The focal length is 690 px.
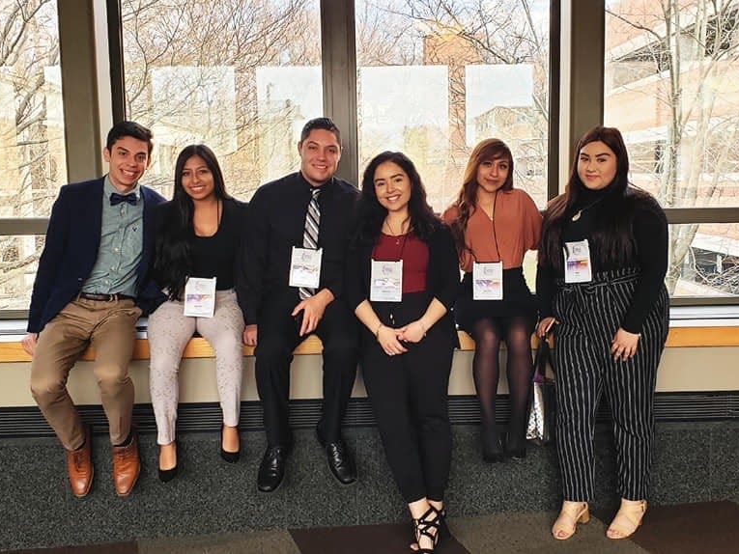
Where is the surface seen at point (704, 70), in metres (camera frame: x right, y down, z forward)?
(1.59, -0.98, 3.32)

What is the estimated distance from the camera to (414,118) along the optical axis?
3329 mm

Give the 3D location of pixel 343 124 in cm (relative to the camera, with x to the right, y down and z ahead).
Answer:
(-12, -73, 329)

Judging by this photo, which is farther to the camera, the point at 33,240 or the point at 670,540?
the point at 33,240

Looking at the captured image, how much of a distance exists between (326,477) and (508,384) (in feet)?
2.64

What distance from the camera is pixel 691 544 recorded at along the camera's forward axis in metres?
2.51

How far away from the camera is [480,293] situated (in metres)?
2.70

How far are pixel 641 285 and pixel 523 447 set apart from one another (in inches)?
29.7

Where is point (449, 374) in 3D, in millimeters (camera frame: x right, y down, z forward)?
(302, 370, 2619)

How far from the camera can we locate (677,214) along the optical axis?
3.35 metres

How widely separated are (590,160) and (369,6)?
4.46ft

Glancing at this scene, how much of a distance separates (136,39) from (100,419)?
1758 millimetres

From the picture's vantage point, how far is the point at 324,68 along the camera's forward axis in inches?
128

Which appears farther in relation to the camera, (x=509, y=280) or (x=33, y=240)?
(x=33, y=240)

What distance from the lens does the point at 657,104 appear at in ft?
10.9

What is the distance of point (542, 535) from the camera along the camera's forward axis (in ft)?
8.58

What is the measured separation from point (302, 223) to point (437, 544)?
130cm

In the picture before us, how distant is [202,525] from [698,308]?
8.07ft

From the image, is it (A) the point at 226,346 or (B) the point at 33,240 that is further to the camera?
(B) the point at 33,240

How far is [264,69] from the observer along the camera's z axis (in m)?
3.26

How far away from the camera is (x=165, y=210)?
8.99 ft
